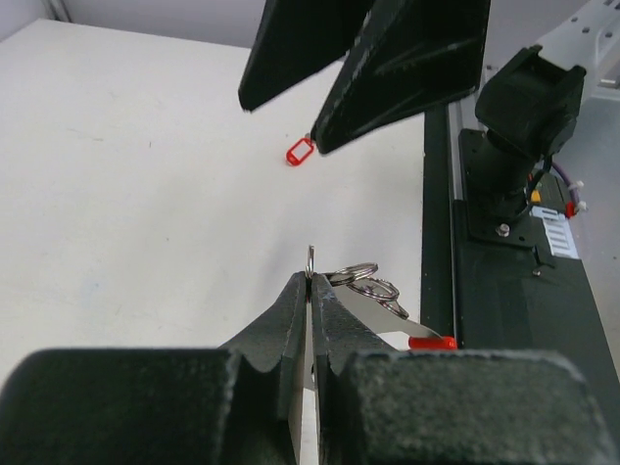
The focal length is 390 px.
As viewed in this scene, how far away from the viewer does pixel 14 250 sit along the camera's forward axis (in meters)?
0.37

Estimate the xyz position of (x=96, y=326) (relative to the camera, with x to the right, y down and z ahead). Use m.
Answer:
(-0.184, 0.081, 0.329)

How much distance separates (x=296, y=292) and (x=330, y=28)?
6.05 inches

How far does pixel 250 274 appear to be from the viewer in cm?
37.2

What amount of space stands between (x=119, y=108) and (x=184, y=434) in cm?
59.2

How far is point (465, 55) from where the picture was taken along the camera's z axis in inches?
6.54

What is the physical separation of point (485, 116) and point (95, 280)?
411mm

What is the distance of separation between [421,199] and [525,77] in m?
0.16

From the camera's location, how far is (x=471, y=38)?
162mm

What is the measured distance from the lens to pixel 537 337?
13.40 inches

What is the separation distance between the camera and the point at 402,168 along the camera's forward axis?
482 millimetres

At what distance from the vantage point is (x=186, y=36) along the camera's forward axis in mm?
719

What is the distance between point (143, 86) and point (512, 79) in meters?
0.49

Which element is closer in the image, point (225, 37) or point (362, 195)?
point (362, 195)

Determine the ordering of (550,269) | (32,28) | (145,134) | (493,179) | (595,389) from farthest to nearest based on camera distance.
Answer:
1. (32,28)
2. (145,134)
3. (493,179)
4. (550,269)
5. (595,389)

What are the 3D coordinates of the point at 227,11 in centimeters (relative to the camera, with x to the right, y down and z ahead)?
(-14.4, -38.7, 67.2)

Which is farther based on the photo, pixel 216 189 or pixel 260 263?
pixel 216 189

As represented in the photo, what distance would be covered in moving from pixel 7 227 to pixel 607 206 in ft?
2.20

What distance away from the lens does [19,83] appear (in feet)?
1.82

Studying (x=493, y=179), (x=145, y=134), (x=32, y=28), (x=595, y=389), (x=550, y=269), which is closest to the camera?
(x=595, y=389)

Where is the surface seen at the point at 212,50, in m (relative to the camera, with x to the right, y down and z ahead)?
(-0.165, -0.307, 0.649)

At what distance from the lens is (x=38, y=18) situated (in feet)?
2.26

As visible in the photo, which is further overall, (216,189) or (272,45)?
(216,189)
